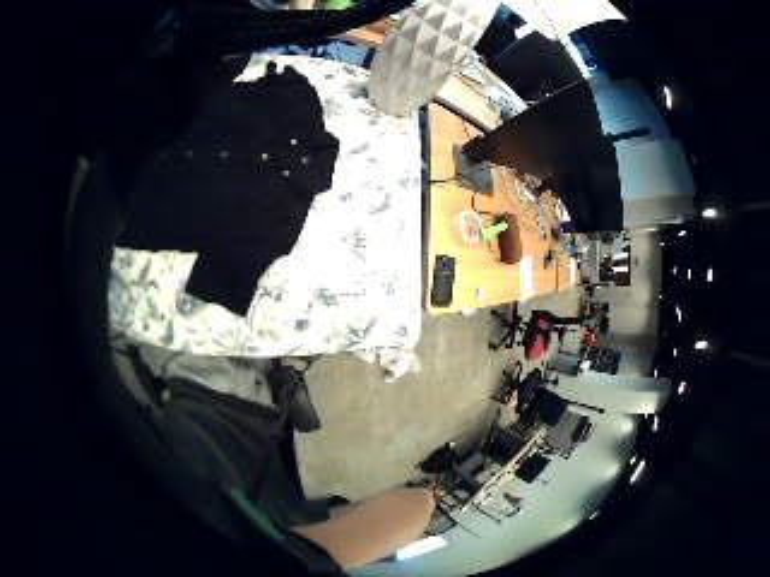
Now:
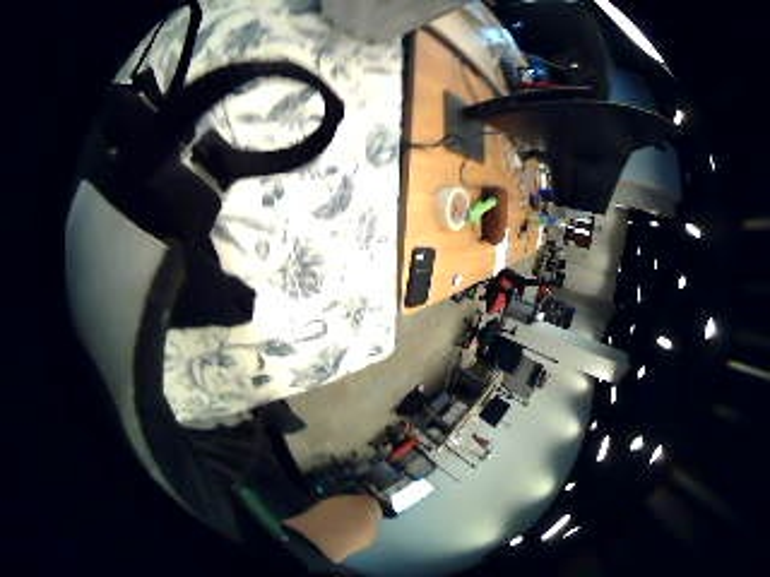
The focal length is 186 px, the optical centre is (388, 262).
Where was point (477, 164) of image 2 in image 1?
[487, 196]
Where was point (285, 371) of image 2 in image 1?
[325, 321]
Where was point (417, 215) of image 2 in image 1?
[437, 229]
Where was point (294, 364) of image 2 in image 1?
[334, 317]
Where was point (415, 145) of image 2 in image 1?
[433, 181]
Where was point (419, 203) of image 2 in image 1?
[439, 221]
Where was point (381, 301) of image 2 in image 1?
[409, 281]
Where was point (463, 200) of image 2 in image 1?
[475, 221]
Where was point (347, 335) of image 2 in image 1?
[381, 301]
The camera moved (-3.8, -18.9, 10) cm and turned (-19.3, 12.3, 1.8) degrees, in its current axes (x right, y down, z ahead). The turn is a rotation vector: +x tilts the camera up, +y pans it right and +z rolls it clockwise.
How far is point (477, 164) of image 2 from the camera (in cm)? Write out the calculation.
In image 1: (487, 196)
Lens distortion: too large to triangulate
Depth by eye ≈ 54.6 cm
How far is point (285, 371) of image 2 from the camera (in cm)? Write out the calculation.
In image 1: (325, 321)
Lens distortion: too large to triangulate
Depth by eye ≈ 27.4 cm
